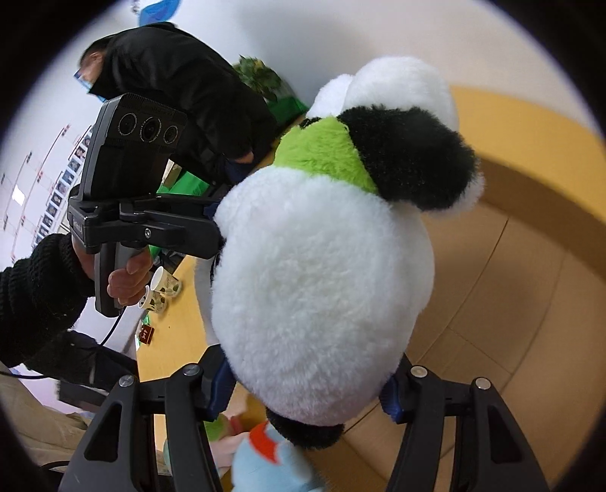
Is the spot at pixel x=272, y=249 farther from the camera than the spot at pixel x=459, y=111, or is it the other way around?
The spot at pixel x=459, y=111
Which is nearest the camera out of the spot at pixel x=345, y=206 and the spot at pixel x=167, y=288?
The spot at pixel x=345, y=206
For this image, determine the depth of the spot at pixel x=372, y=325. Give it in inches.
2.7 in
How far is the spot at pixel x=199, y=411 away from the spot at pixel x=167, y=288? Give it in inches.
22.2 in
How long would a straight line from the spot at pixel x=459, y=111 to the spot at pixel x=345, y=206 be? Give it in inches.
19.1 in
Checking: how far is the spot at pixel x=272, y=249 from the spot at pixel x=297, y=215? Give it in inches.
0.5 in
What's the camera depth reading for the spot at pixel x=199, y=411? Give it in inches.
2.5 in
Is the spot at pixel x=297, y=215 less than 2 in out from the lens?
No
